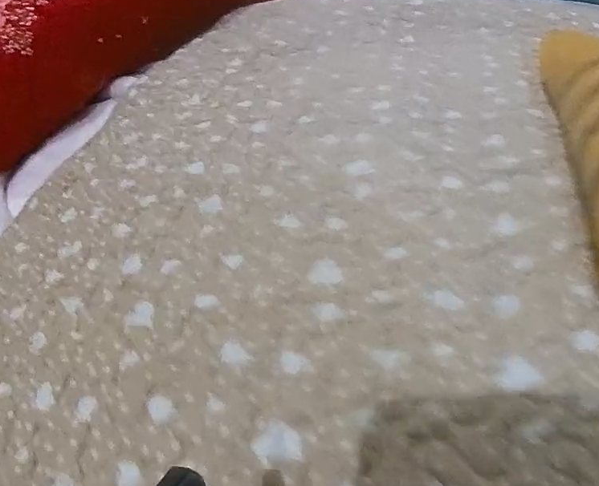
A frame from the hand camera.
### How far does the camera sit from point <44, 62> (millimeters)?
429 mm

### As seen in the photo, which lies farther from the camera: point <32, 124> or point <429, 0>?
point <429, 0>

### In terms of depth, which comes first from the camera: point <73, 63> or point <407, 390>?
point <407, 390>

### is point <554, 402> closer than 66 mm to the camera
(yes/no)
no

### need distance point <73, 63> to point <554, 402>
(in millimeters)
517 mm

